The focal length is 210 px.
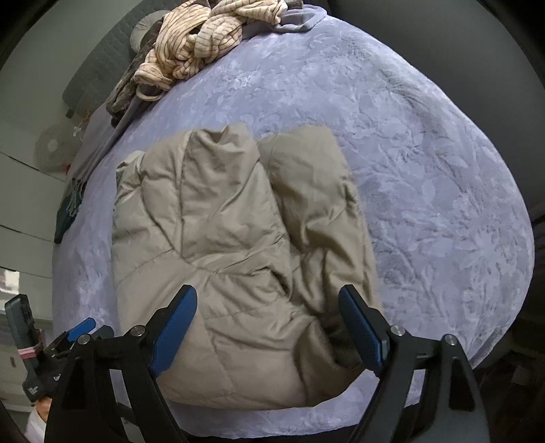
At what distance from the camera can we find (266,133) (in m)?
0.282

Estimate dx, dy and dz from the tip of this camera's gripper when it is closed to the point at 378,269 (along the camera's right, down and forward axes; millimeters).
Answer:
(103, -1, 49)

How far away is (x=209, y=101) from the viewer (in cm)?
37.0

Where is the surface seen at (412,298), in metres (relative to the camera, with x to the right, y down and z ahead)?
(0.135, 0.062, 0.156)

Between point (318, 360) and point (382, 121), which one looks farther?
point (382, 121)

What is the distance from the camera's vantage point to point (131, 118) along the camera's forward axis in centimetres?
57.0

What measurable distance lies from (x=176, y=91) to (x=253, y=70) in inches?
12.01

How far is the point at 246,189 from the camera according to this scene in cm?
16.8

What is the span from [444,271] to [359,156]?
0.157 meters

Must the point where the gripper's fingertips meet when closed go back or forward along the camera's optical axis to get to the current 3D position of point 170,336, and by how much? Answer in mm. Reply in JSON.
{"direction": "back", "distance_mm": 54}

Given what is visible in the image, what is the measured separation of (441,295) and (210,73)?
0.622 meters

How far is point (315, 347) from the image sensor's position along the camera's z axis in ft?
0.358

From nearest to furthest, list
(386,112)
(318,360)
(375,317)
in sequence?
(375,317), (318,360), (386,112)

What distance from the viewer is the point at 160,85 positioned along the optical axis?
474 mm

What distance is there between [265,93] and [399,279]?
0.341 meters

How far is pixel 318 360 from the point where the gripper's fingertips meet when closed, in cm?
5.4

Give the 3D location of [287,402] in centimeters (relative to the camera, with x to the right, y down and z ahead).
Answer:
(1.2, 10.9, 10.1)

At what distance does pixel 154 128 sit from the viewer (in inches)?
17.59

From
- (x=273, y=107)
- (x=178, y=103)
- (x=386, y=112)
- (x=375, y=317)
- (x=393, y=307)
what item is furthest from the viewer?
(x=178, y=103)

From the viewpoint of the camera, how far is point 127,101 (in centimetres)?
49.2

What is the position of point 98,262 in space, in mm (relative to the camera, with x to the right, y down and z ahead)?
(-435, 77, 401)

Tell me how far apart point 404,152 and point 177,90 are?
62.7cm

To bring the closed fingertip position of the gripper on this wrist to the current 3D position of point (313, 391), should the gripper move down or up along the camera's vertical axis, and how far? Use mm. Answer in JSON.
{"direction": "down", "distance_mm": 62}

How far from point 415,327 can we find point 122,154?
0.764 metres

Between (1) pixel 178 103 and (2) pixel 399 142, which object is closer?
(2) pixel 399 142

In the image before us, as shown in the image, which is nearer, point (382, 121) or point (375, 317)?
point (375, 317)

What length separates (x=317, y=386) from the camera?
3.94 inches
